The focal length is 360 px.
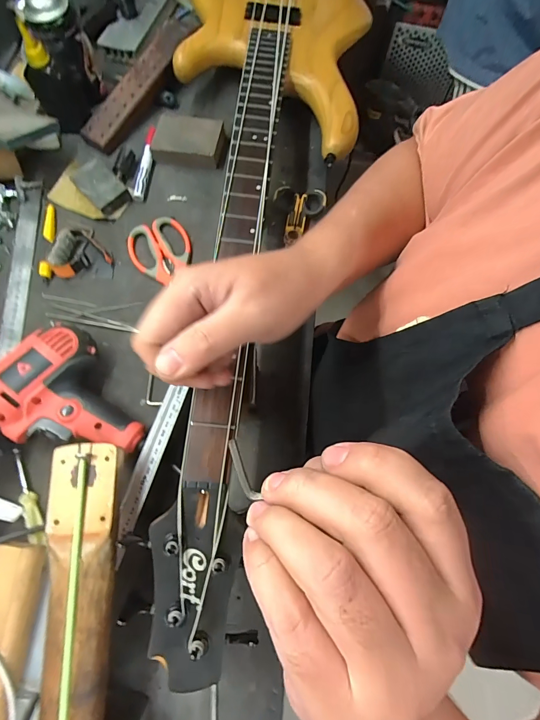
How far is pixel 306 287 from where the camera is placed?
0.794ft

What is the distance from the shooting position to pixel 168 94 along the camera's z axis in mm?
575

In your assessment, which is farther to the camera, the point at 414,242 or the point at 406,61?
the point at 406,61

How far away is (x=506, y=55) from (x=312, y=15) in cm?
31.1

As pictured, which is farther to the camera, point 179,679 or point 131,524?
point 131,524

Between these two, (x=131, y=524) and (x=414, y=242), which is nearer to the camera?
(x=414, y=242)

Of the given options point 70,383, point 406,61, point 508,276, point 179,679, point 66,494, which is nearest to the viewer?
point 508,276

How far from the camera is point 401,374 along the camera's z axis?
28.7 centimetres

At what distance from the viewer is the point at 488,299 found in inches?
8.63

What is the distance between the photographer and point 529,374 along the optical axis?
19.9 centimetres

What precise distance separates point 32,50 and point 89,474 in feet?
1.849

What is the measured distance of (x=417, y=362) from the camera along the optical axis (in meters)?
0.272

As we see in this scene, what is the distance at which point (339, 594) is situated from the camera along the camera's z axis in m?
0.122

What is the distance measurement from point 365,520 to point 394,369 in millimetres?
184

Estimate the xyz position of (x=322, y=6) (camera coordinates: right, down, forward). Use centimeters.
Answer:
(8.4, -57.0, 57.3)

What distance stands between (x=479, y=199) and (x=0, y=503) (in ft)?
1.713

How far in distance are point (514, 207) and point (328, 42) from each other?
52.2cm

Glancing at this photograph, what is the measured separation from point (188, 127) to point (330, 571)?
599 mm

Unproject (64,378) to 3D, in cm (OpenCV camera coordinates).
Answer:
(-22.7, 2.0, 39.3)

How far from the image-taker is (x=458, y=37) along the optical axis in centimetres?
59.9

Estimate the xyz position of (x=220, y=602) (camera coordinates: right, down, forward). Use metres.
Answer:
(-0.040, 0.196, 0.287)

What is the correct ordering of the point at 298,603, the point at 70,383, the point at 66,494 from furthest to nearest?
the point at 70,383 > the point at 66,494 > the point at 298,603

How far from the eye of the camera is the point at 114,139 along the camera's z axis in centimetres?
54.4
